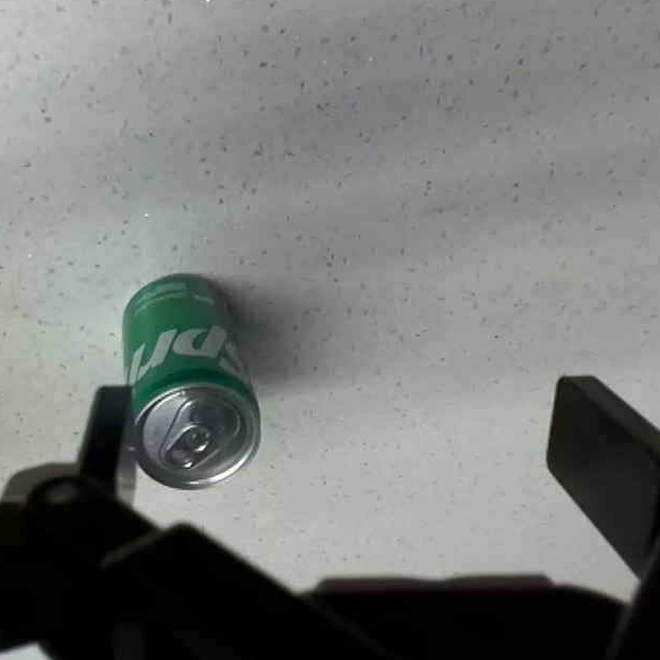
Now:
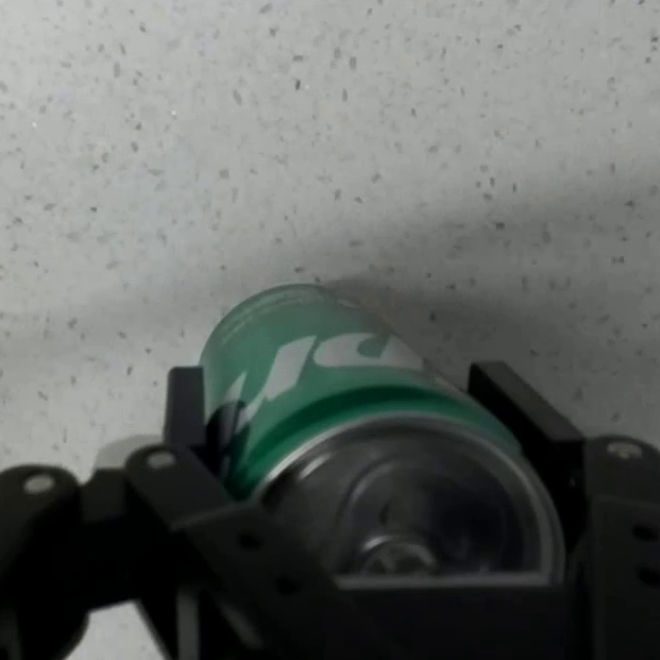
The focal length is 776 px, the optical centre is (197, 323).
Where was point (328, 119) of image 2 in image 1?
[238, 220]
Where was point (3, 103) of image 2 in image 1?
[46, 207]
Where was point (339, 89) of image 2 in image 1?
[245, 205]
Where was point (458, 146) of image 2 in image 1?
[313, 237]
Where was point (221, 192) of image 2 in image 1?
[173, 258]
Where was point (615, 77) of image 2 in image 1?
[406, 202]
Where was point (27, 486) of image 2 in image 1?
on the gripper
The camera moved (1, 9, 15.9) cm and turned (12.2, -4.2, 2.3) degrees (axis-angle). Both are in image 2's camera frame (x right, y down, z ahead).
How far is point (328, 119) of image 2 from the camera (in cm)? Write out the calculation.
Same point in image 1: (238, 220)
Lens distortion: small
With the camera's turn undone = (238, 220) rotated by (-12.2, 4.2, -2.3) degrees = (294, 383)
Shift in y = 383 - 119 = 264 px
Pixels from centre = 383 - 323 = 60 px
Depth = (focal length * move down - pixels from centre * move ahead) / shift = (776 * 9 - 60 * 15.9) / 264 = (6984 - 954) / 264 = 6030 / 264 = 22.8 cm
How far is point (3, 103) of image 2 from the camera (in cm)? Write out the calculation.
Same point in image 1: (46, 207)
Lens distortion: small
With the camera's turn undone = (46, 207) rotated by (-12.2, 4.2, -2.3) degrees = (104, 378)
Shift in y = 378 - 103 = 275 px
Pixels from centre = 378 - 323 = 55 px
Depth = (focal length * move down - pixels from centre * move ahead) / shift = (776 * 9 - 55 * 15.9) / 275 = (6984 - 874.5) / 275 = 6109.5 / 275 = 22.2 cm
